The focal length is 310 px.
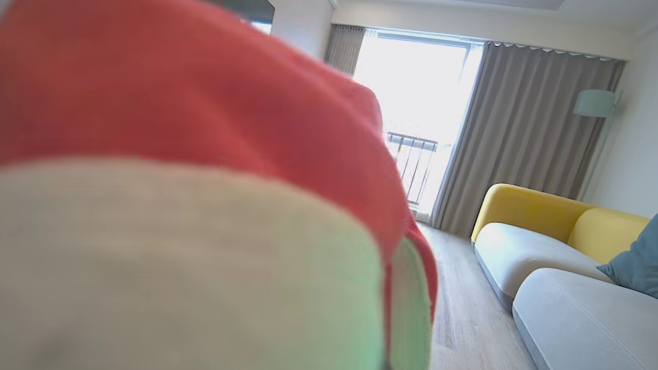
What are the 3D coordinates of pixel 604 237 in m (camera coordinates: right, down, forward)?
(1.660, 0.317, 2.003)

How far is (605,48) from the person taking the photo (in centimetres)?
295.2

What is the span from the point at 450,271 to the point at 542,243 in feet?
1.763

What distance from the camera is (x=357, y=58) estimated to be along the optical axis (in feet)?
11.793

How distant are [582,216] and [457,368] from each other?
1.898 m

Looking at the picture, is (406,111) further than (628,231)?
Yes

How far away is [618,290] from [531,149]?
7.526ft

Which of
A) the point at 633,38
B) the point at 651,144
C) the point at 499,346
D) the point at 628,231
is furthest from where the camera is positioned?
the point at 633,38

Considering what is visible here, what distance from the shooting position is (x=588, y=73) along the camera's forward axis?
3.056 m

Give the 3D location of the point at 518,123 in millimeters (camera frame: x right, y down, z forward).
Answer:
(1881, -610, 3267)

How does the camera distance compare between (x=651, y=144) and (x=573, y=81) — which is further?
(x=573, y=81)

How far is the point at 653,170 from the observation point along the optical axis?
7.302 feet

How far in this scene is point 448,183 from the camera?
137.24 inches

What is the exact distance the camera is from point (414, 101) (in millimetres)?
3599

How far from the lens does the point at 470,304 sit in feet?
5.511

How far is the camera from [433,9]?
3.292 m

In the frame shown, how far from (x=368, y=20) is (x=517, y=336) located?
10.606ft

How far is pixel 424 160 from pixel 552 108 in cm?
126.2

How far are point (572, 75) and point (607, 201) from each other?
124.9cm

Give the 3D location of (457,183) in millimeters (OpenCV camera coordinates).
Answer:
(1359, -14, 3460)

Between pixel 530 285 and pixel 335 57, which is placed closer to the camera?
pixel 530 285

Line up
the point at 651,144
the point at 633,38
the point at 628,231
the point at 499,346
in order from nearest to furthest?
the point at 499,346
the point at 628,231
the point at 651,144
the point at 633,38

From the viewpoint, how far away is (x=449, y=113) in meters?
3.498
